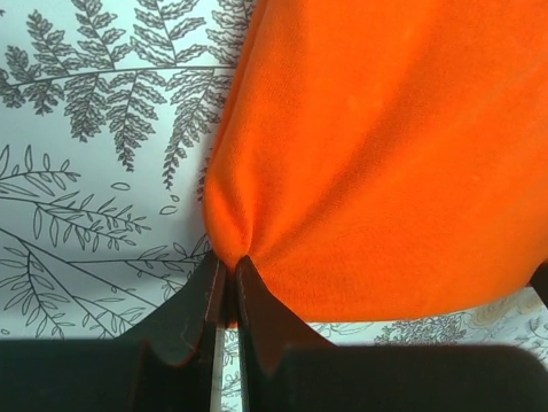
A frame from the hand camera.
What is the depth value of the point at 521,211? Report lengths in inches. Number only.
7.7
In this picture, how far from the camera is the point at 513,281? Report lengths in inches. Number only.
9.3
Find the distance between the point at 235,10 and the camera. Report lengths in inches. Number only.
4.2
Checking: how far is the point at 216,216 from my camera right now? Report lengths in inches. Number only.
5.1
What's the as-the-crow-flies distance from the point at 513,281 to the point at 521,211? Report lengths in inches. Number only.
2.2
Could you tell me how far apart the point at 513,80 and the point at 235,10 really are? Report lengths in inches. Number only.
3.8
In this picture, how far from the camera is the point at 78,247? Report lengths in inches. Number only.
4.8
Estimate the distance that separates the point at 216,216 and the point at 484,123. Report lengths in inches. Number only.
3.8
